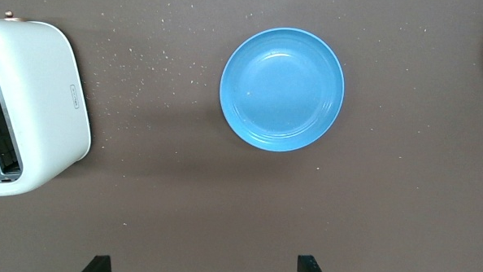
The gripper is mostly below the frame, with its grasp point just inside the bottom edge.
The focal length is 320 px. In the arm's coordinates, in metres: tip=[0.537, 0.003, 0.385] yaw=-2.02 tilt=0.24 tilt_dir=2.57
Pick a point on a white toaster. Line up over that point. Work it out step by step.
White toaster: pixel (41, 99)
Going straight down, the gripper lands at: (225, 107)
Offset right in the picture ≈ -0.235 m
Offset up in the picture ≈ 0.039 m
Picture right, in the arm's axes = (cos(yaw), sin(yaw)) = (cos(-2.02), sin(-2.02)) = (-0.434, -0.901)
Picture up, in the arm's axes = (-sin(yaw), cos(yaw)) = (0.901, -0.434)
Move = offset right × picture right + offset up × picture up = -0.235 × (-0.434, -0.901) + 0.039 × (0.901, -0.434) = (0.137, 0.195) m
Target = tip + move = (0.537, 0.003) + (0.137, 0.195) = (0.674, 0.198) m
Distance to move = √(0.137² + 0.195²) = 0.238 m
Lined up before the move (within 0.02 m)? 0.238 ≥ 0.02, so no
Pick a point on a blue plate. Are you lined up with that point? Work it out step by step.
Blue plate: pixel (281, 89)
Going straight down, the gripper lands at: (225, 107)
Offset right in the picture ≈ 0.092 m
Offset up in the picture ≈ 0.025 m
Picture right, in the arm's axes = (cos(yaw), sin(yaw)) = (cos(-2.02), sin(-2.02)) = (-0.434, -0.901)
Picture up, in the arm's axes = (-sin(yaw), cos(yaw)) = (0.901, -0.434)
Move = offset right × picture right + offset up × picture up = 0.092 × (-0.434, -0.901) + 0.025 × (0.901, -0.434) = (-0.017, -0.094) m
Target = tip + move = (0.537, 0.003) + (-0.017, -0.094) = (0.520, -0.091) m
Distance to move = √((-0.017)² + (-0.094)²) = 0.096 m
Lined up (within 0.02 m)? 0.096 ≥ 0.02, so no
